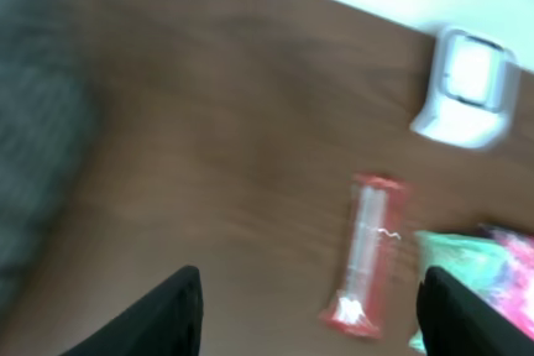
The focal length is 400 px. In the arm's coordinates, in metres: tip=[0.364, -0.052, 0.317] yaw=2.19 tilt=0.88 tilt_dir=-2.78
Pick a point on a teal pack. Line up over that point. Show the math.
Teal pack: at (472, 257)
Going straight down, the gripper lands at: (210, 304)
Gap right in the image ≈ 0.265 m
Gap up in the image ≈ 0.047 m
Image right, in the arm's axes = (cos(yaw), sin(yaw)) = (cos(2.19), sin(2.19)) = (-0.580, 0.814)
Image up, in the arm's axes = (-sin(yaw), cos(yaw)) = (-0.814, -0.580)
Move = gap right * image right + gap up * image up = 0.265 * (-0.580, 0.814) + 0.047 * (-0.814, -0.580) = (-0.192, 0.188) m
New position = tip + move = (0.364, -0.052) + (-0.192, 0.188) = (0.172, 0.136) m
Length of the move = sqrt((-0.192)^2 + 0.188^2) = 0.269 m
Lined up to begin with (within 0.02 m)? 0.269 >= 0.02, so no
